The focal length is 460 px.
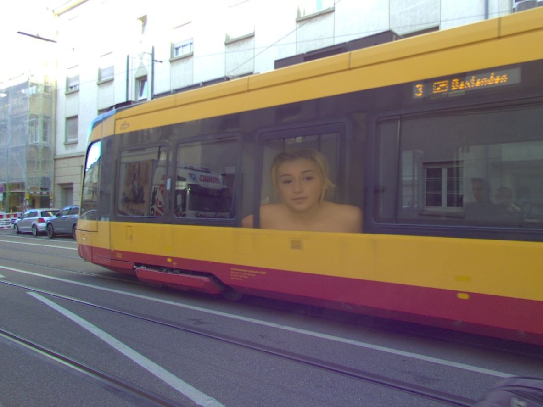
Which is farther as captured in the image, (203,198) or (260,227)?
(203,198)

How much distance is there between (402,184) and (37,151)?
32116 mm

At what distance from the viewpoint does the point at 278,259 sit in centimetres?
587

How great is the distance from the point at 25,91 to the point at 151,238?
28.2 meters

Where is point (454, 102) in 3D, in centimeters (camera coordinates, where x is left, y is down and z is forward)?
(-180, -97, 441)

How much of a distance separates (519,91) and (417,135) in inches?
40.8

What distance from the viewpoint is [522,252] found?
13.0 feet

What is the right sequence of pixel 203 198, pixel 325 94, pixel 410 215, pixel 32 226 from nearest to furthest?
pixel 410 215 → pixel 325 94 → pixel 203 198 → pixel 32 226

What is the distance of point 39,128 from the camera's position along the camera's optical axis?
1224 inches

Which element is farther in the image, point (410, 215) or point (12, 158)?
point (12, 158)

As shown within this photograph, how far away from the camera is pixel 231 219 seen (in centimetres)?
647

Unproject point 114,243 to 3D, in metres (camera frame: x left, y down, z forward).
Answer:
(2.90, 0.72, 8.64)

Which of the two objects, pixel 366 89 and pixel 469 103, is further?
pixel 366 89

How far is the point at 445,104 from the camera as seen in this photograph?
446 centimetres

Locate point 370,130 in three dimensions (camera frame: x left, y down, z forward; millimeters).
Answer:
(-1143, -817, 5201)

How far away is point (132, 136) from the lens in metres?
8.27

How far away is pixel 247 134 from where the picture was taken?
251 inches

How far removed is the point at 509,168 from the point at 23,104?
1309 inches

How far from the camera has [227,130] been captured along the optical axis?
21.7ft

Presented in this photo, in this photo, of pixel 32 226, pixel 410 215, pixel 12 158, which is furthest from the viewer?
pixel 12 158

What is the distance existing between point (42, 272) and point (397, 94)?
29.8 ft

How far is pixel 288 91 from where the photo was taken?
5865mm

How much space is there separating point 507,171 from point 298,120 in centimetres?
259
